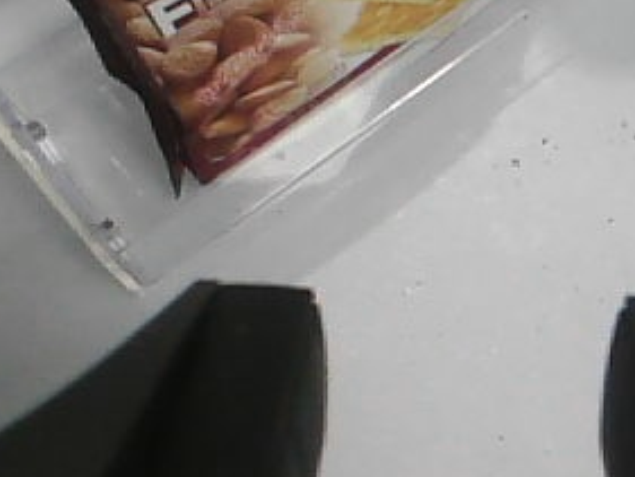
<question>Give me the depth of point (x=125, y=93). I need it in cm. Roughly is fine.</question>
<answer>39</answer>
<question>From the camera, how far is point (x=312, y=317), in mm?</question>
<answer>114</answer>
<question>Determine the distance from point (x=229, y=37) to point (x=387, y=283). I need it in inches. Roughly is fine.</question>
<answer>4</answer>
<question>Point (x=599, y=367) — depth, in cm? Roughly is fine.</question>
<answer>33</answer>
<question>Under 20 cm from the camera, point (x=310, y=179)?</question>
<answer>No.</answer>
